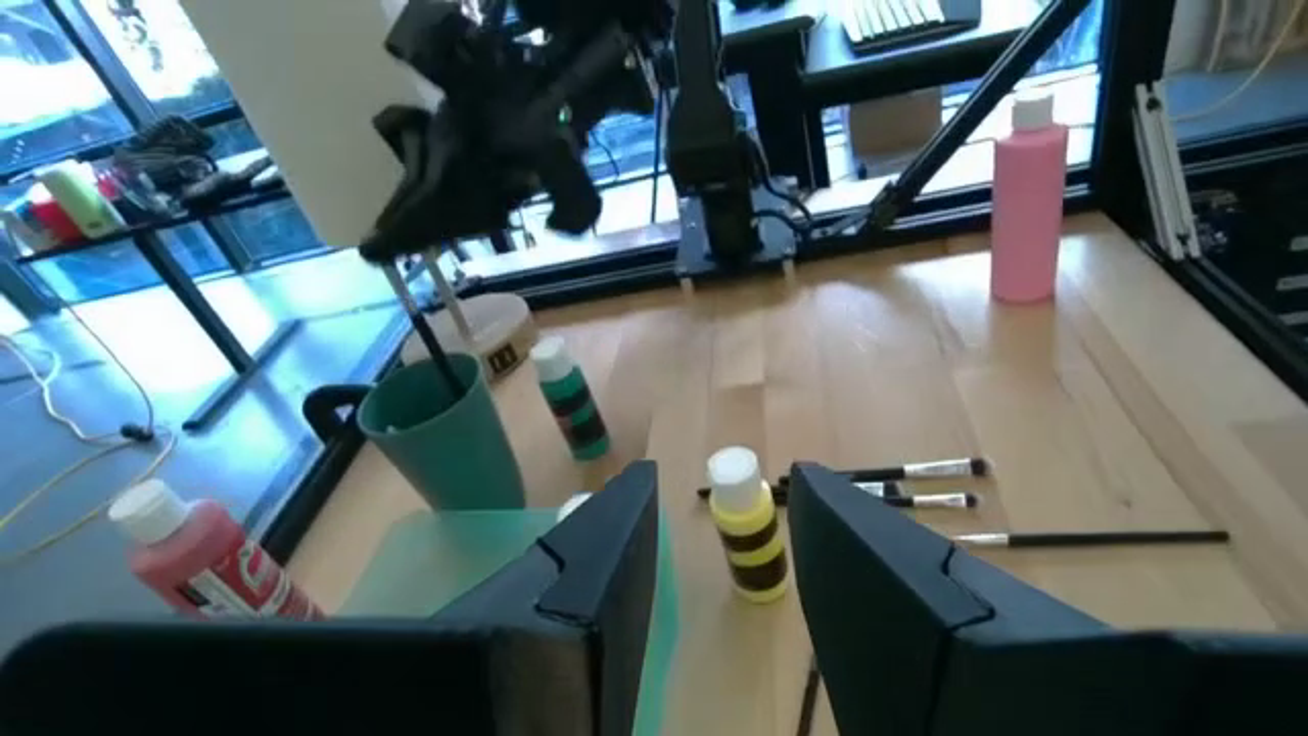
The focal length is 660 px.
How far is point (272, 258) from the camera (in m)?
3.644
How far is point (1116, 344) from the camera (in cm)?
47.8
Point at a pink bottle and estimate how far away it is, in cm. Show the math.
Position in the image: (1024, 223)
Endpoints: (1023, 302), (1034, 90)
Span in the image = sqrt((1034 - 1023)^2 + (302 - 90)^2) = 212 px
Real span ≈ 16.5 cm
Distance = focal length * real span / span in the image = 660 * 16.5 / 212 = 51.4 cm
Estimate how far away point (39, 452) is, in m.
2.720
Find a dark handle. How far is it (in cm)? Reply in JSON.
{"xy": [330, 399], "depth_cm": 65.1}
